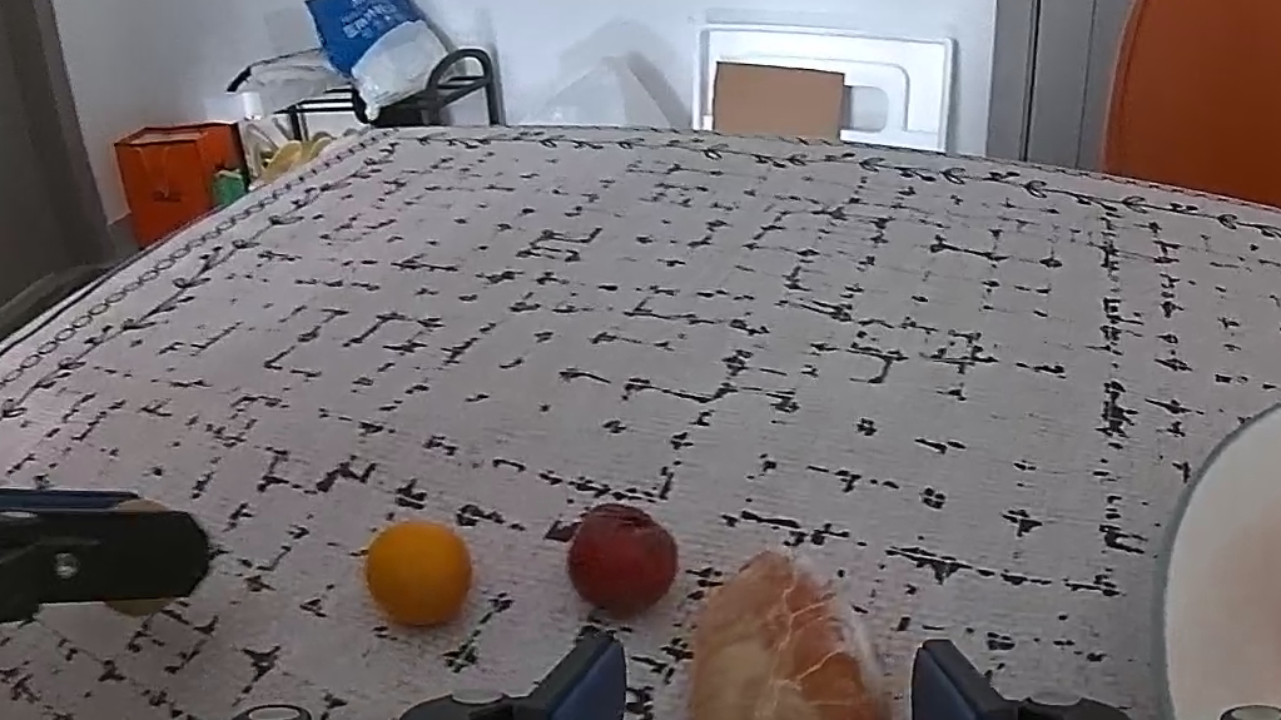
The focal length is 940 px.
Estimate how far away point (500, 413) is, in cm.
26.2
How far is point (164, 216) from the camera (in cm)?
214.6
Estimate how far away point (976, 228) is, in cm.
36.0
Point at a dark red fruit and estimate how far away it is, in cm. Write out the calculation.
Location: (624, 552)
Endpoints: (574, 536), (671, 585)
Size in pixels = sqrt((671 - 574)^2 + (585 - 536)^2) = 109 px
Real size ≈ 2.4 cm
Distance = focal length * real size / size in pixels = 940 * 2.4 / 109 = 20.7 cm
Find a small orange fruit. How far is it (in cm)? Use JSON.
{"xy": [415, 569], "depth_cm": 19.7}
